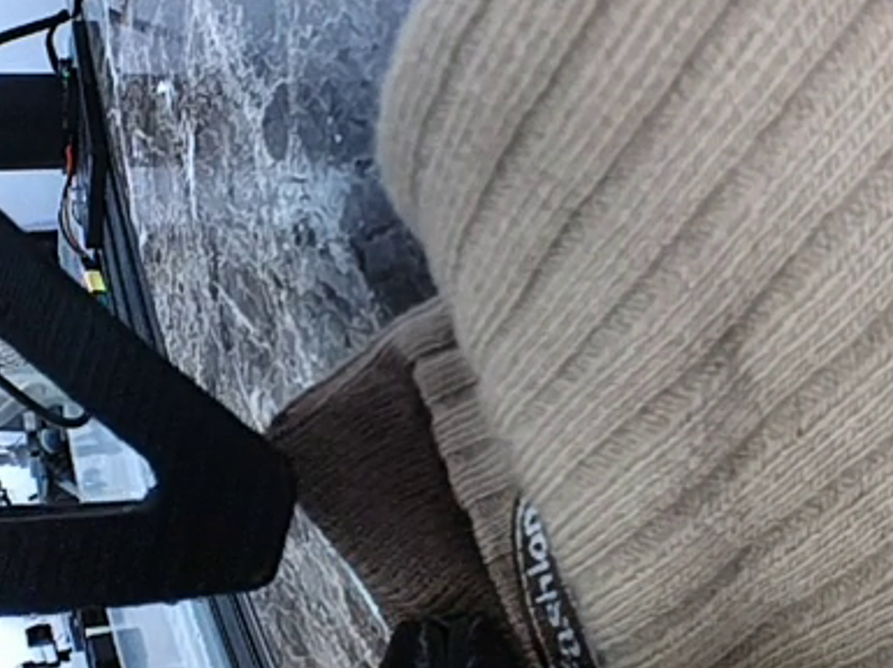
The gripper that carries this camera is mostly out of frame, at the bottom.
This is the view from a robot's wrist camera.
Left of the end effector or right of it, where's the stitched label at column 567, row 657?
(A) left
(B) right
B
